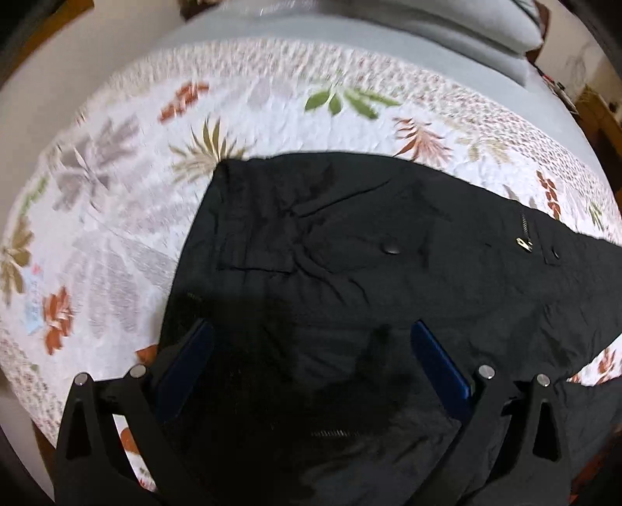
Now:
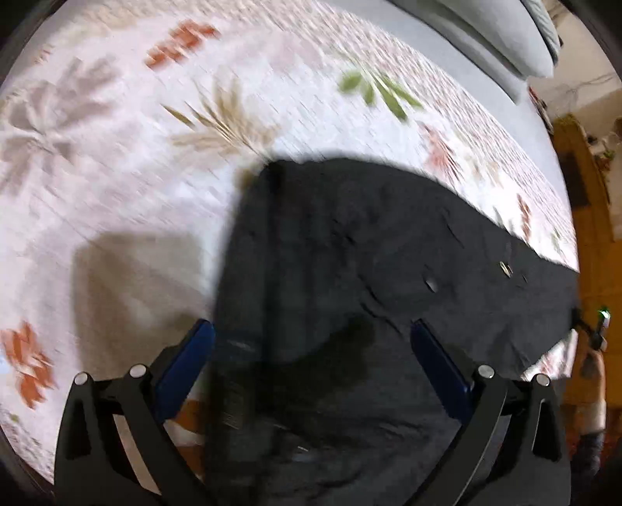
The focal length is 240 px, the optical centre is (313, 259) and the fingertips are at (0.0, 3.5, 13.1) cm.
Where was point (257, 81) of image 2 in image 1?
[236, 117]
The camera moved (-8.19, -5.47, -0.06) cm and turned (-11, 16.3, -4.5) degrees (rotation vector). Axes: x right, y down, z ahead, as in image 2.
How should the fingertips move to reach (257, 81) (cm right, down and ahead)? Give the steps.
In image 1: (236, 117)
Lens distortion: too large to triangulate
Depth ≈ 16.6 cm
Right of the camera ≈ -5.0 cm
Down from the camera ≈ -16.0 cm
Offset = (right, down, depth) − fingertips = (-5.0, -16.0, 16.6) − (0.0, 3.5, 13.1) = (-5.0, -19.5, 3.5) cm
Is that point where the fingertips would close? no
